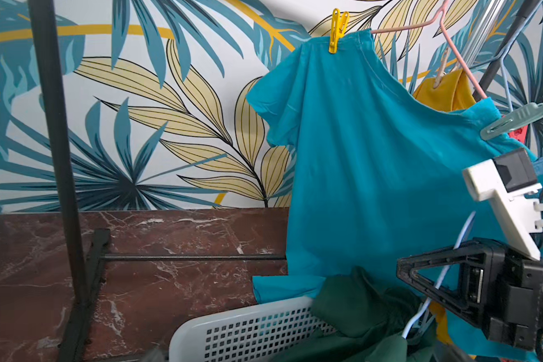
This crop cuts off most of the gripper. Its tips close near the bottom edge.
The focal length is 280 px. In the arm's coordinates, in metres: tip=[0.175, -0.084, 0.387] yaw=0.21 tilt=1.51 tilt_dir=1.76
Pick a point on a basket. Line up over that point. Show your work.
Basket: at (222, 347)
Spot straight below the gripper: below the picture
Offset right in the picture: about -0.020 m
Offset up in the picture: about 0.195 m
Picture right, in the arm's axes = (cos(yaw), sin(yaw)) = (cos(0.21), sin(0.21)) = (0.978, 0.208)
Picture up, in the arm's axes = (-sin(yaw), cos(yaw)) = (-0.208, 0.978)
Move = offset right * picture right + offset up * picture up = -0.020 * (0.978, 0.208) + 0.195 * (-0.208, 0.978) = (-0.060, 0.187) m
Target = tip + move = (0.175, -0.084) + (-0.060, 0.187) = (0.115, 0.103) m
Length of the move = sqrt((-0.060)^2 + 0.187^2) = 0.196 m
Lined up before the move (within 0.02 m)? 0.196 >= 0.02, so no
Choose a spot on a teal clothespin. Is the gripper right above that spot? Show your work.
Teal clothespin: at (532, 111)
Spot straight below the gripper: below the picture
Offset right in the picture: about 0.205 m
Offset up in the picture: about 0.219 m
Picture right, in the arm's axes = (cos(yaw), sin(yaw)) = (cos(0.21), sin(0.21)) = (0.978, 0.208)
Picture up, in the arm's axes = (-sin(yaw), cos(yaw)) = (-0.208, 0.978)
Move = offset right * picture right + offset up * picture up = 0.205 * (0.978, 0.208) + 0.219 * (-0.208, 0.978) = (0.155, 0.257) m
Target = tip + move = (0.175, -0.084) + (0.155, 0.257) = (0.330, 0.173) m
Length of the move = sqrt(0.155^2 + 0.257^2) = 0.300 m
Lined up (within 0.02 m)? 0.300 >= 0.02, so no
